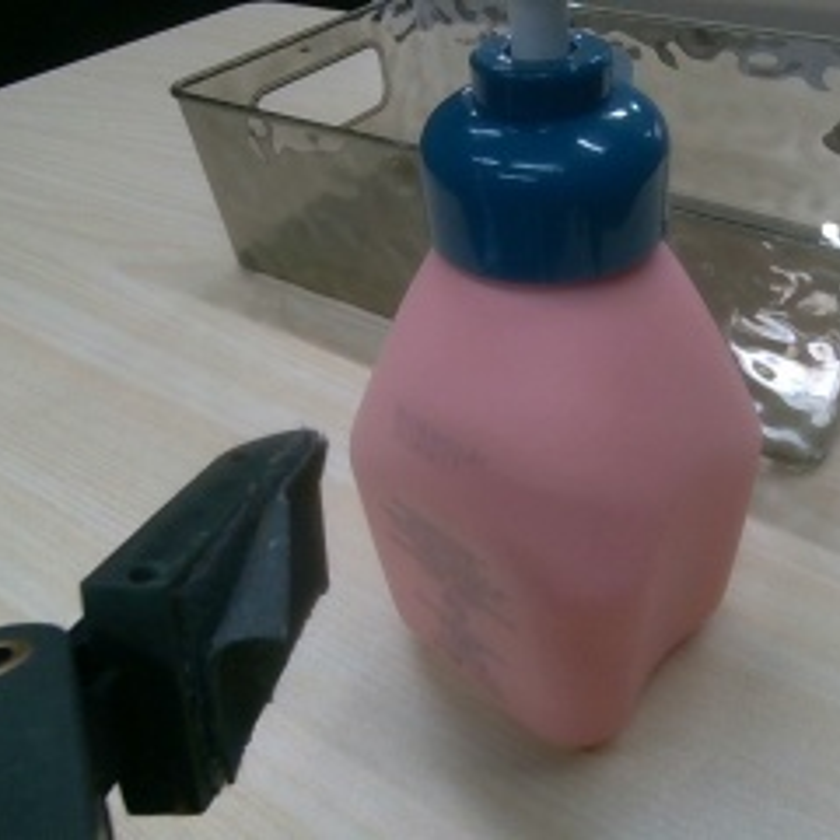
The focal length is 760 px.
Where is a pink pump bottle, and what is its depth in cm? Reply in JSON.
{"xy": [554, 432], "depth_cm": 11.6}
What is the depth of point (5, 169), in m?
0.43
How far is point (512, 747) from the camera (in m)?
0.17
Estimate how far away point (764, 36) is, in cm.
30.2
